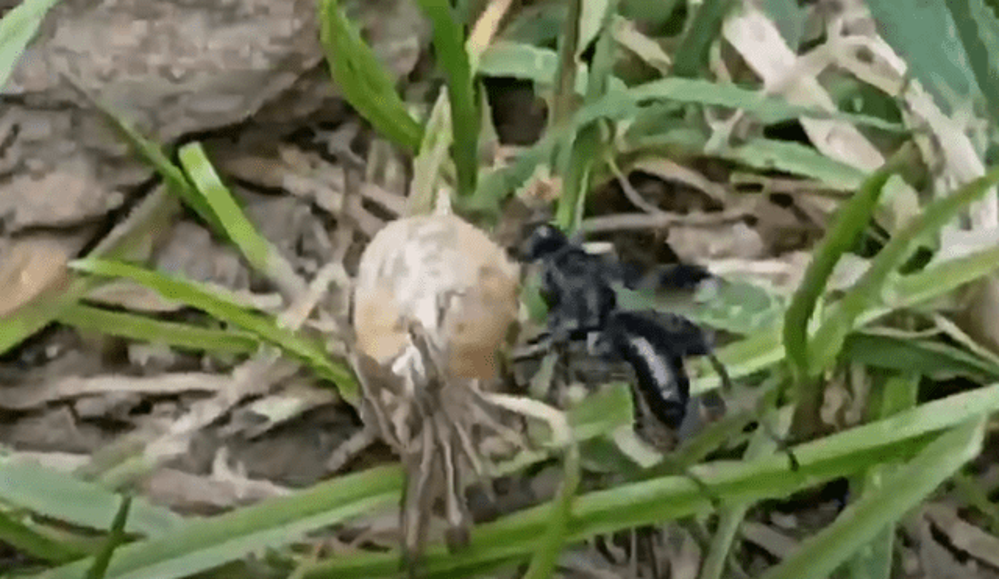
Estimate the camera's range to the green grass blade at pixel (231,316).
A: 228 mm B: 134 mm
B

